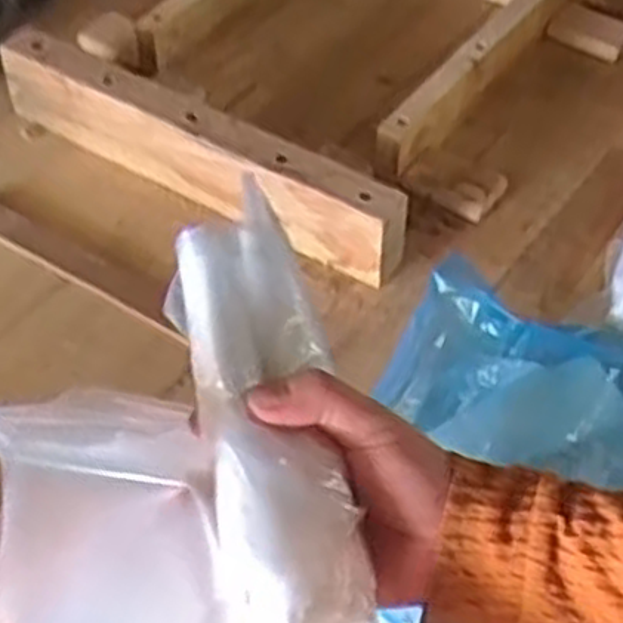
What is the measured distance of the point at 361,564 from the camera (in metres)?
0.39

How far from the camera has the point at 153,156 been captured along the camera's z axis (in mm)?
782

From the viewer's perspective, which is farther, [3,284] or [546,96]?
[546,96]

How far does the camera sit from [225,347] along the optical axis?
0.40 meters

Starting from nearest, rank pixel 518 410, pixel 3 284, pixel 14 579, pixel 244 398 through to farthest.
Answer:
pixel 14 579, pixel 244 398, pixel 518 410, pixel 3 284

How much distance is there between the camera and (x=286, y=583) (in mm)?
372

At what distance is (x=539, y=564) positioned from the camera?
39.2cm

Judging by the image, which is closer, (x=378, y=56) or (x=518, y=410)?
(x=518, y=410)

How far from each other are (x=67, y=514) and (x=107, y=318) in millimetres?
349

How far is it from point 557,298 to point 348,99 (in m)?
0.28

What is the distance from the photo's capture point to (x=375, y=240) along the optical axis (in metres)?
0.70

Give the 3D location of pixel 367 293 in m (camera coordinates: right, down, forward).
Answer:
(0.039, -0.012, 0.724)

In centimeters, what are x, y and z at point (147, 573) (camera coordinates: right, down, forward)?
(-6.0, 9.6, 38.0)

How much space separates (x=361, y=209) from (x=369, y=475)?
321 mm

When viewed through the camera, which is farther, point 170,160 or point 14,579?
point 170,160

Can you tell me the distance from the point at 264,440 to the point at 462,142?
1.665ft

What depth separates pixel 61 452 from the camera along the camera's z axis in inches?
14.49

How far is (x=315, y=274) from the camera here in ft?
2.42

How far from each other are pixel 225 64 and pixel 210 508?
0.57 metres

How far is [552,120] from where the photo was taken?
86.0 cm

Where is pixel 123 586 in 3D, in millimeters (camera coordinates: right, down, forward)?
(-68, 100, 375)

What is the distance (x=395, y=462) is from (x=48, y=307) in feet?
1.25

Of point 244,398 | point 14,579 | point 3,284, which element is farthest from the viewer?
point 3,284
